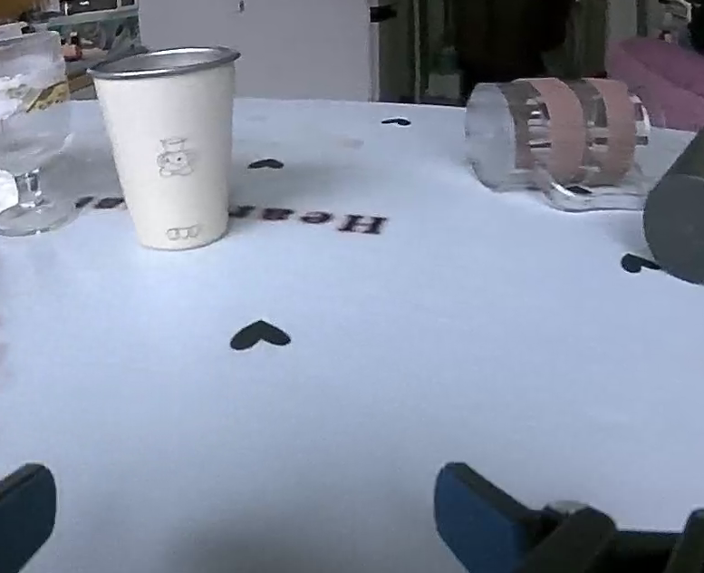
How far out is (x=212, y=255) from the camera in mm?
353

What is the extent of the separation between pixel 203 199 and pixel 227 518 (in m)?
0.20

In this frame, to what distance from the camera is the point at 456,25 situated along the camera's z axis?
13.515ft

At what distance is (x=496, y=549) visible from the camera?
0.346 ft

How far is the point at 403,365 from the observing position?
0.857 ft

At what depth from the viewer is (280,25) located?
9.182 ft

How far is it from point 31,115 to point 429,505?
12.04 inches

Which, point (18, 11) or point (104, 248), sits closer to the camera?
point (104, 248)

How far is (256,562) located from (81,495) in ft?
0.21

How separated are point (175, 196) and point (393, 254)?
0.386ft

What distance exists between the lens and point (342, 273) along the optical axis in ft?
1.09

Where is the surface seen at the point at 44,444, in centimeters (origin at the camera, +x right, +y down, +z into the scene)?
(-10.5, 5.5, 21.2)

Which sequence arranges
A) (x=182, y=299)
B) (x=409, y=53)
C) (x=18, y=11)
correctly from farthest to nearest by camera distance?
(x=409, y=53), (x=18, y=11), (x=182, y=299)

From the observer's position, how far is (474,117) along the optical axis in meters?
0.45

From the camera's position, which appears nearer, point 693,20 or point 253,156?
point 253,156

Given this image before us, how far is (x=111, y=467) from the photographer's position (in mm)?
205

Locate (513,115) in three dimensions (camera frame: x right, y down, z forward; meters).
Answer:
(0.103, -0.106, 0.406)

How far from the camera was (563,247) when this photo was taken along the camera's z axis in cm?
36.3

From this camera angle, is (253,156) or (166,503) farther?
(253,156)

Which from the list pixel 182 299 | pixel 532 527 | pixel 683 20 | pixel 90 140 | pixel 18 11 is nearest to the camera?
pixel 532 527

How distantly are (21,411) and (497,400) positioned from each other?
17.7cm

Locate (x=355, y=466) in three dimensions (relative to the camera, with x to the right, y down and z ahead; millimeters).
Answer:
(2, 57, 210)

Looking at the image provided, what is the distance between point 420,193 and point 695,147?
0.18 meters
